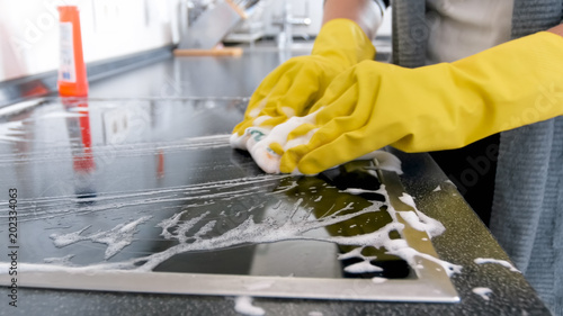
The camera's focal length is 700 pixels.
### how long the orange spray bottle seen at (71, 55) is?
A: 0.47m
B: 0.33m
C: 0.23m
C

### depth of the orange spray bottle seen at (71, 55)
A: 0.90m
B: 0.45m
C: 0.23m
D: 1.76m
D

